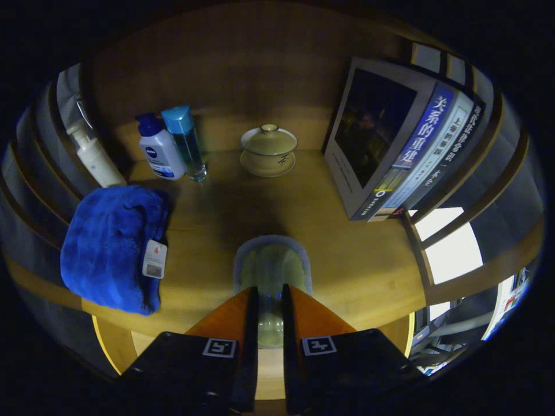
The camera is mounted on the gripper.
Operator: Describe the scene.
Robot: A fisheye view shows a wooden surface with a wooden panel behind it. Bottles and a folded towel are on the left, a lidded tea bowl is near the back, and a row of books stands on the right. Black and orange gripper fingers reach in from the bottom, with a clear, pale greenish object between them.
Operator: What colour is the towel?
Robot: Bright blue
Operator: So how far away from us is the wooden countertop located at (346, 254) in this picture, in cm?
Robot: Approximately 23.7 centimeters.
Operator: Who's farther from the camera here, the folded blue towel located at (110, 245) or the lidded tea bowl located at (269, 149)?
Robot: The lidded tea bowl, I'd say.
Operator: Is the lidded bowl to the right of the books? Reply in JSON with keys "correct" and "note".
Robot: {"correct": false, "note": "The lidded bowl is to the left of the books."}
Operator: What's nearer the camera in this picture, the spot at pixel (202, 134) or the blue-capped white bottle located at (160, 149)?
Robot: The blue-capped white bottle located at (160, 149), it seems.
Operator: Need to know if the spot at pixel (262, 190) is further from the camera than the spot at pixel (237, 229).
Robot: Yes.
